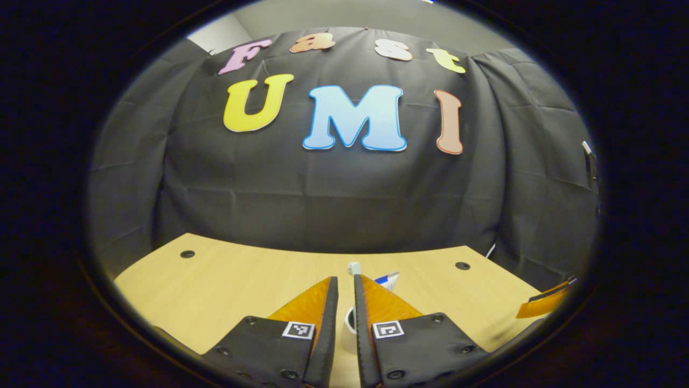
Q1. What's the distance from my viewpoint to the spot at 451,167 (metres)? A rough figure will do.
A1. 0.66 m.

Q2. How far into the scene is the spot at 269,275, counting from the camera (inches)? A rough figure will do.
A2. 16 in.

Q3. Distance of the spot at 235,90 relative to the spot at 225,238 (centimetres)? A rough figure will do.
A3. 86 cm.

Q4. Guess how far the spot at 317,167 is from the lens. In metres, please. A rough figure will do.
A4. 0.65 m.

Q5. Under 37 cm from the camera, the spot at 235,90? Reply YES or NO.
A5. NO.

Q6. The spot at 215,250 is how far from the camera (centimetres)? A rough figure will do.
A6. 45 cm.

